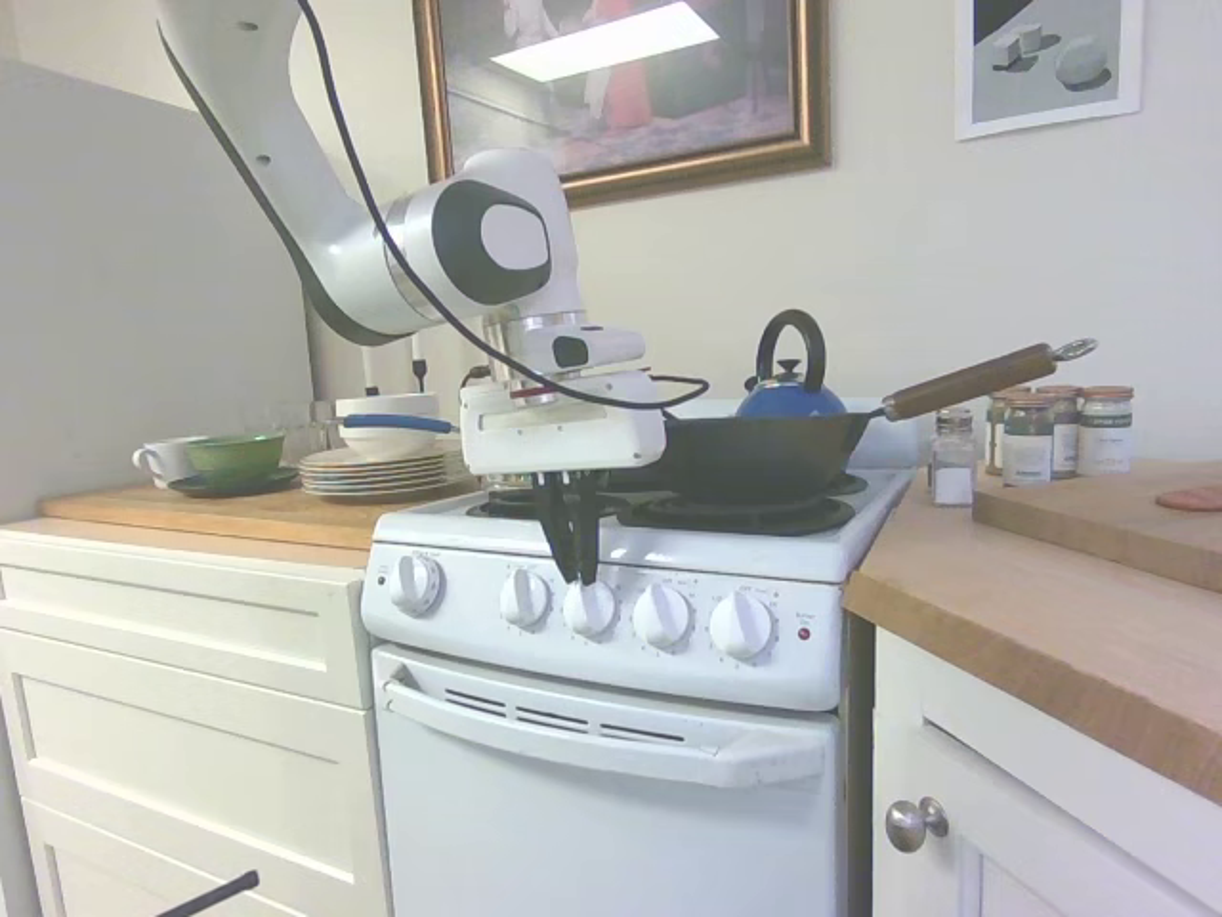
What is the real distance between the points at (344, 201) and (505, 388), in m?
0.19
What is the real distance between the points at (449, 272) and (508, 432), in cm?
17.9
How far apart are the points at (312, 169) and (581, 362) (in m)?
0.23
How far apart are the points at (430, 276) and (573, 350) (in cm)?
11.9
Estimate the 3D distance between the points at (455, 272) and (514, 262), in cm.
4.5
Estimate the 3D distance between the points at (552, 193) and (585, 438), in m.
0.19
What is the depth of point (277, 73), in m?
0.49
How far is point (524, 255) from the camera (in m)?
0.53
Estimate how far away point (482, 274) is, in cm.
50.4
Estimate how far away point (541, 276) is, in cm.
55.0
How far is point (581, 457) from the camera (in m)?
0.60
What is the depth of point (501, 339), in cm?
59.2
